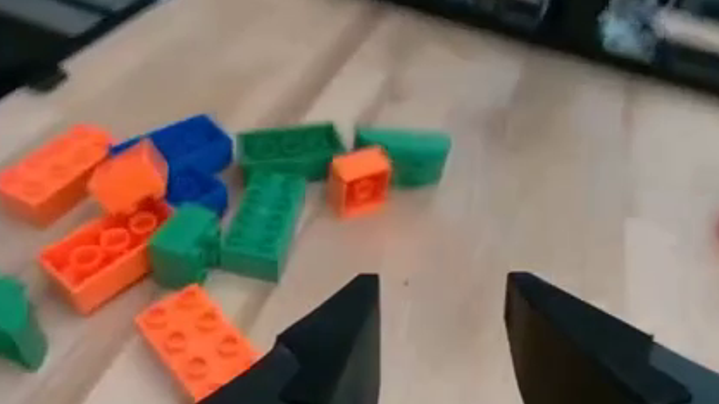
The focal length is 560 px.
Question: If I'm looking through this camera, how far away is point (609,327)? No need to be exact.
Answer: approx. 8 centimeters

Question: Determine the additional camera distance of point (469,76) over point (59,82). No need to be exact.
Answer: approx. 8 centimeters

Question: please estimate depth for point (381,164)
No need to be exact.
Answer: approx. 33 centimeters

